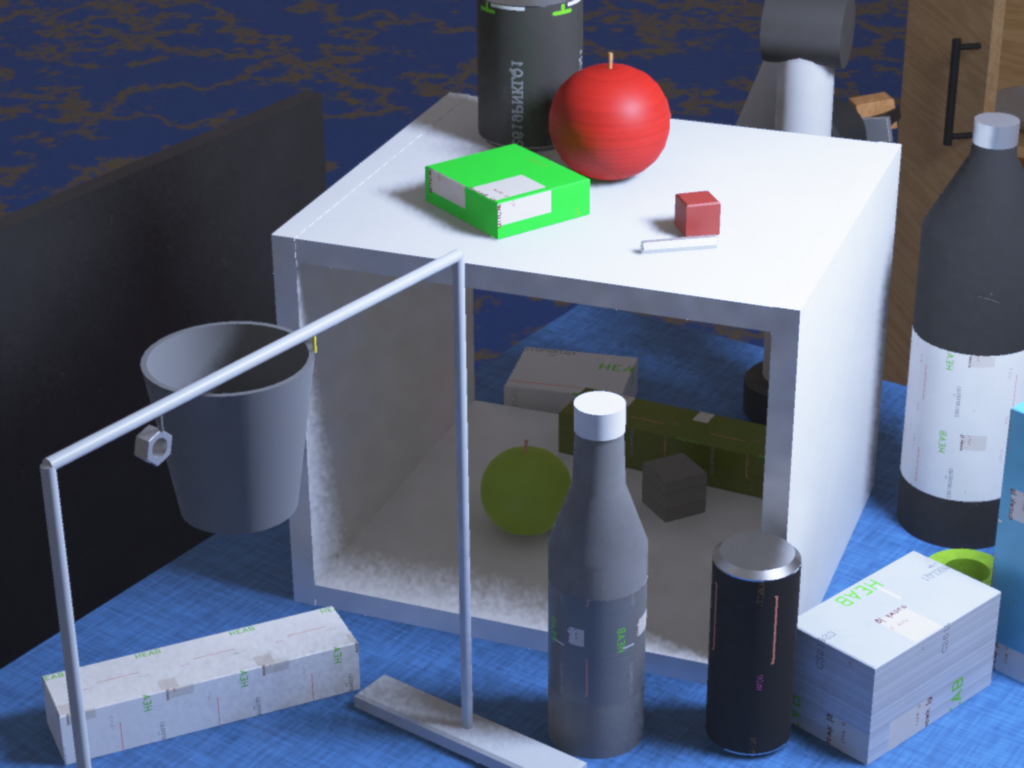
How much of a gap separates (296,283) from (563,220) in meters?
0.176

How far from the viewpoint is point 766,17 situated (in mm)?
1531

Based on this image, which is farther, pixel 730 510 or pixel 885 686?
pixel 730 510

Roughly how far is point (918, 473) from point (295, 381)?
608mm

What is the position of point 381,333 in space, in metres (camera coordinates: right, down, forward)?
(-0.093, -0.036, 1.480)

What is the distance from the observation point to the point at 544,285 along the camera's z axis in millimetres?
1271

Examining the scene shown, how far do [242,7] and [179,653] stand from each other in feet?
13.633

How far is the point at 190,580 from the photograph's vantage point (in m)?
1.474

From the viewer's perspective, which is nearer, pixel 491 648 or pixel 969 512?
pixel 491 648

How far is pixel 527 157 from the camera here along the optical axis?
1.378 metres

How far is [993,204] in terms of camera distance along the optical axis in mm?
1402

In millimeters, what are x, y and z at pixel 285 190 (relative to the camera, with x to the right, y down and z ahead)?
(-218, -186, 2001)

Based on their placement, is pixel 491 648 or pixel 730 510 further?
pixel 730 510

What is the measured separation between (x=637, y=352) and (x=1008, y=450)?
1.794 ft

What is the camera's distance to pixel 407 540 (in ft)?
4.886

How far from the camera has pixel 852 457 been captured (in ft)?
4.838

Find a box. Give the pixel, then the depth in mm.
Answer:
(206, 682), 1300 mm

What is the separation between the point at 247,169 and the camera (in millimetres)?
1946
